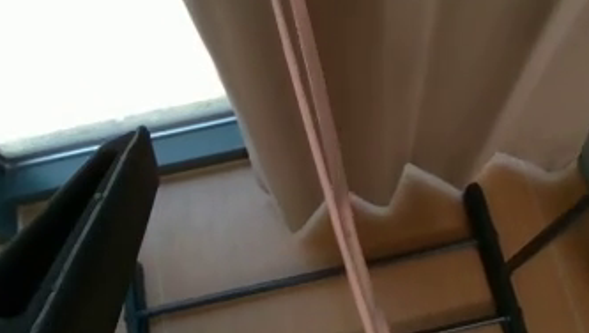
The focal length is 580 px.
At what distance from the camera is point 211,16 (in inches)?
20.67

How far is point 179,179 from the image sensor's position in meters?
1.34

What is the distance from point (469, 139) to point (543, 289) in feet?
1.25

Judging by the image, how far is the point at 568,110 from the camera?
967 millimetres

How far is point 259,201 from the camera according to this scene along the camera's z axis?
1.29 meters

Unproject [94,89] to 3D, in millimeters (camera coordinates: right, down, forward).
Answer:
(-399, -155, 1186)

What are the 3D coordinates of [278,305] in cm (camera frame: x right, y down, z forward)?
(-3.0, 28.6, 118.8)

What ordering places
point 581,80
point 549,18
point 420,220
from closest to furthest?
1. point 549,18
2. point 581,80
3. point 420,220

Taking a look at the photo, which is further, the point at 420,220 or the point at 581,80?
the point at 420,220

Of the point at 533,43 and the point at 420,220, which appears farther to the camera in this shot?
the point at 420,220

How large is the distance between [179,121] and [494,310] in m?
0.80

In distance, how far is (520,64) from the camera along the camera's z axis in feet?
2.42

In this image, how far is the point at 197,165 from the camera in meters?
1.33

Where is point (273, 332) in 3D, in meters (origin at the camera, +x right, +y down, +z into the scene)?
(-0.040, 0.334, 1.167)

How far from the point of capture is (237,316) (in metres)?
1.19

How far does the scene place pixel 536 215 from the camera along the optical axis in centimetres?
119.2

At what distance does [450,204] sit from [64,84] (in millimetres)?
826

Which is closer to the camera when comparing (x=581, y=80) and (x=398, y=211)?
(x=581, y=80)

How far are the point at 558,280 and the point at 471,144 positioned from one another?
0.37 metres

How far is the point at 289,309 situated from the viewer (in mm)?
1182

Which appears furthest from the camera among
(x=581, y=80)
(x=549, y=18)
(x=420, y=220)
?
(x=420, y=220)

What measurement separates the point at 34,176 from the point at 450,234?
0.93 m

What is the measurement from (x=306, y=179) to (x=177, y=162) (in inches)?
15.62
